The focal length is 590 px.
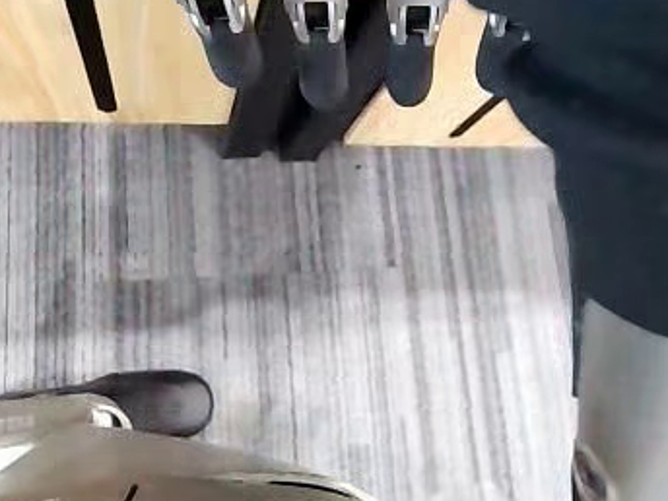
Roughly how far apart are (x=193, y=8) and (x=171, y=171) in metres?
0.548

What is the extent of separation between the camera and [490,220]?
0.756m

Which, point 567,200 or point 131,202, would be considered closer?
point 567,200

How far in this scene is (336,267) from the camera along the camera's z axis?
696 millimetres

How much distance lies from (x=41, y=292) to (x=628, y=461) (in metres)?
0.637

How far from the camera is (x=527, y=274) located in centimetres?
75.1

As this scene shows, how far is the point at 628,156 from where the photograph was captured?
62mm

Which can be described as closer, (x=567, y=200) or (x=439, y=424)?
(x=567, y=200)

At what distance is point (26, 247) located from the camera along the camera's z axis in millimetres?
631

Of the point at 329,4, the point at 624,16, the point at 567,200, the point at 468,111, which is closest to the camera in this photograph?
the point at 624,16

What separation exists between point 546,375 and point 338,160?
378 mm

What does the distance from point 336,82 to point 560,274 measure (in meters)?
0.643

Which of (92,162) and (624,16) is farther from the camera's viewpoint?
(92,162)

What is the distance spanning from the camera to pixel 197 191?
677mm

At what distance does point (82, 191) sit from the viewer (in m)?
0.652

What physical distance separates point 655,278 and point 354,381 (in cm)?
62.2

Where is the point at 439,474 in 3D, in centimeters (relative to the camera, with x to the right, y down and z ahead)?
(12.3, 25.9, 67.5)

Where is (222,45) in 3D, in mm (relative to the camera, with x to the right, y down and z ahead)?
(-30, -56, 164)

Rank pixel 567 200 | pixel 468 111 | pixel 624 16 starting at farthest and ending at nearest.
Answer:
pixel 468 111, pixel 567 200, pixel 624 16

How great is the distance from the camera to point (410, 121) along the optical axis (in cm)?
61.2

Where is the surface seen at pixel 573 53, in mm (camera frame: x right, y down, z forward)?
(26, -22, 62)

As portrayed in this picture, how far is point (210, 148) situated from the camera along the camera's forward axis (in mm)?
692

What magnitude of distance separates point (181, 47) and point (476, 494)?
568 mm
